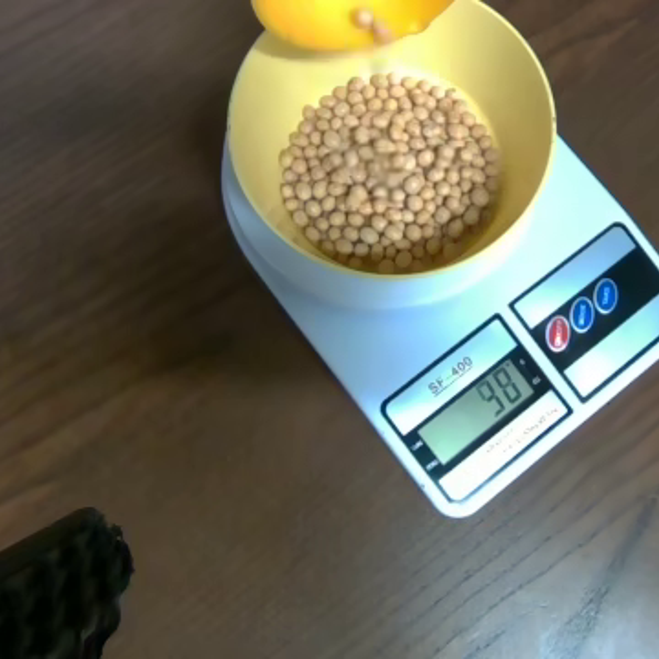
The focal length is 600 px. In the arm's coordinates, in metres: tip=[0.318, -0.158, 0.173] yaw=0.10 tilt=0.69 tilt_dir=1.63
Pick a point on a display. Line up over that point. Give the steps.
Display: at (493, 396)
Going straight down, the gripper lands at: (393, 496)
Gap right in the picture ≈ 0.043 m
Gap up in the picture ≈ 0.043 m
Picture right, in the arm's axes = (cos(yaw), sin(yaw)) = (cos(0.10), sin(0.10)) = (0.995, 0.100)
Picture up, in the arm's axes = (-sin(yaw), cos(yaw)) = (-0.100, 0.995)
Move = gap right × picture right + gap up × picture up = 0.043 × (0.995, 0.100) + 0.043 × (-0.100, 0.995) = (0.038, 0.047) m
New position = tip + move = (0.318, -0.158) + (0.038, 0.047) = (0.356, -0.111) m
Length of the move = √(0.038² + 0.047²) = 0.060 m
Lined up before the move (within 0.02 m)? 0.060 ≥ 0.02, so no
